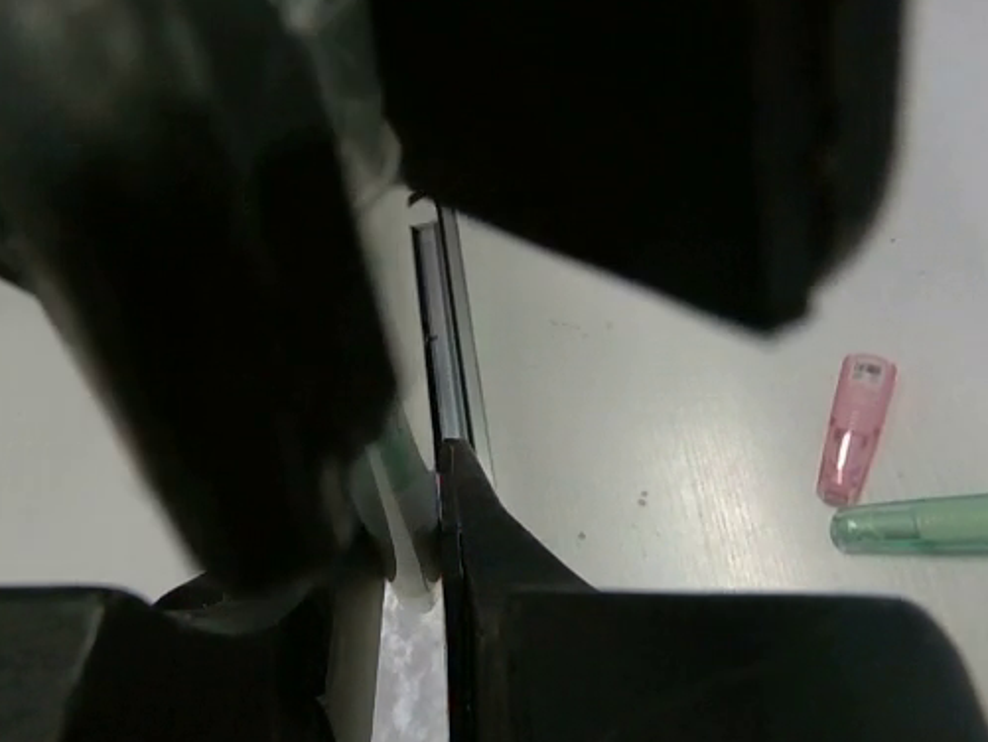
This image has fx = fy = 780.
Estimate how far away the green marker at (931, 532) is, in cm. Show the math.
Physical span ≈ 2.5 cm
Edge pixels: (931, 500), (931, 553)
Apparent span = 553 - 500 = 53 px
Distance = focal length × physical span / apparent span = 780 × 2.5 / 53 = 36.8 cm
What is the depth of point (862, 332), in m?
0.440
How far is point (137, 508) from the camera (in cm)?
53.9
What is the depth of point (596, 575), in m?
0.421
